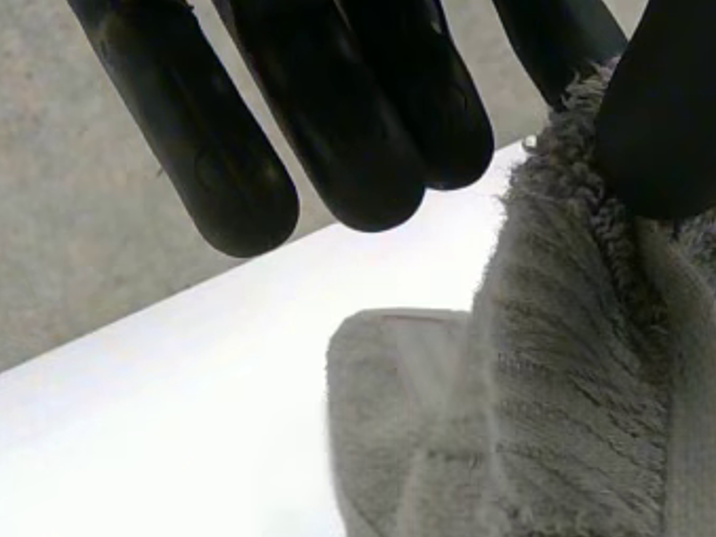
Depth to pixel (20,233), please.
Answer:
67.7 cm.
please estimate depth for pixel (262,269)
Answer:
70.1 cm.
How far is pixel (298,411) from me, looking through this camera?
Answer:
45.0 cm.
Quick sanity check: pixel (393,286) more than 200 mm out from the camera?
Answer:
Yes.
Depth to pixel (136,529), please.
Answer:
40.4 cm.
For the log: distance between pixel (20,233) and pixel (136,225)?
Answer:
8.5 cm.
